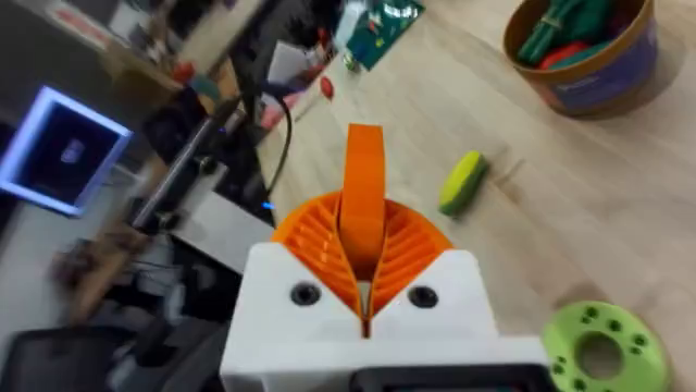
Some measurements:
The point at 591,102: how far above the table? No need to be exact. 3 centimeters
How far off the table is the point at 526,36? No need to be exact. 8 centimeters
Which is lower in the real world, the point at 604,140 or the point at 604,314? The point at 604,140
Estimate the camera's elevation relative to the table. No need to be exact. 41 centimeters
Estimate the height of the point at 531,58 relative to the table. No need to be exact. 8 centimeters
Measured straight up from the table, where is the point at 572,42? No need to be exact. 7 centimeters
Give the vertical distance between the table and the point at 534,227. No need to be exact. 0 centimeters
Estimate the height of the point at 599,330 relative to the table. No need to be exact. 2 centimeters
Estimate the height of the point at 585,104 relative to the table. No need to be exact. 3 centimeters
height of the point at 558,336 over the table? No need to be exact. 2 centimeters
